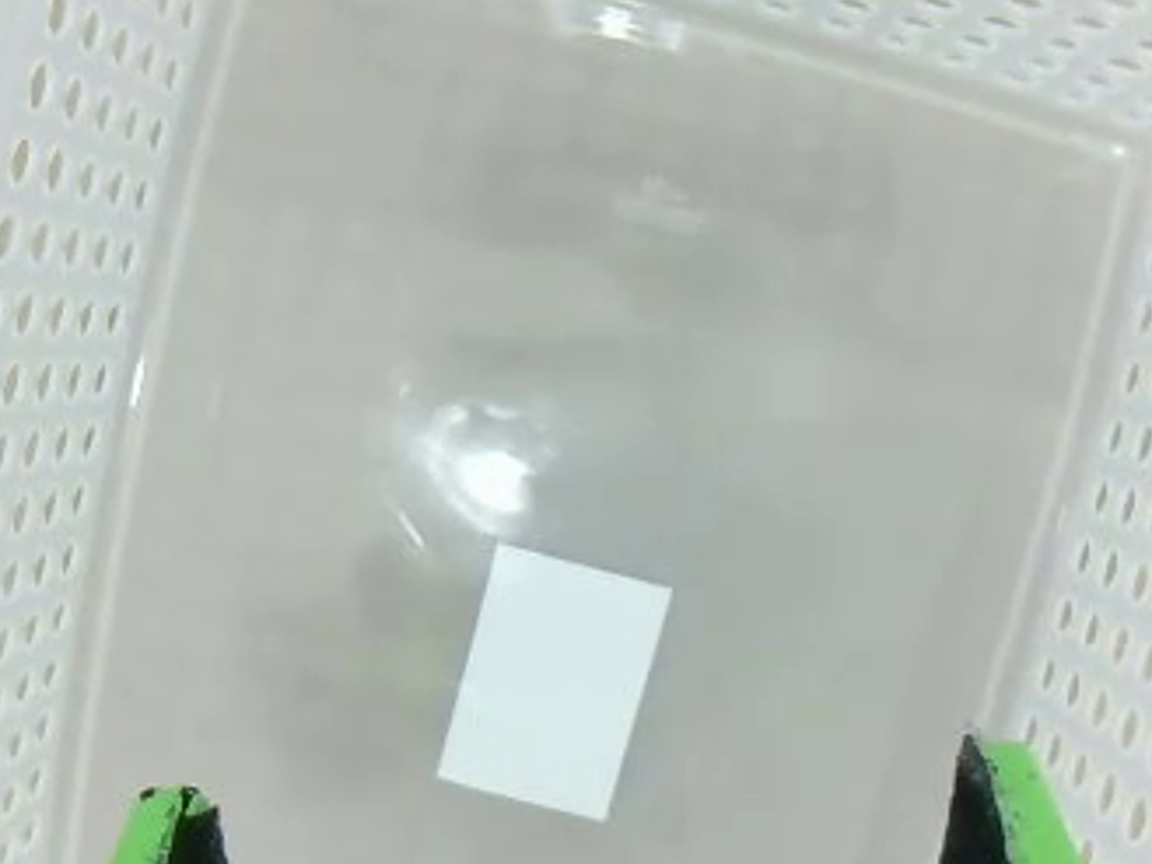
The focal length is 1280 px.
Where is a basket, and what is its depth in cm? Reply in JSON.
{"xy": [628, 299], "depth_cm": 24.4}
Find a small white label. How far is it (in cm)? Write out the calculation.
Position in the image: (568, 631)
Opposite edges: (523, 798), (584, 568)
Span in pixels = sqrt((584 - 523)**2 + (798 - 568)**2) = 238 px
True span ~ 5.0 cm
Distance from the camera = focal length * true span / span in pixels = 1280 * 5.0 / 238 = 26.9 cm
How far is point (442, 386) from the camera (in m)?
0.246
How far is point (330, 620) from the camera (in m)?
0.253
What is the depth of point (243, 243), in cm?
24.2
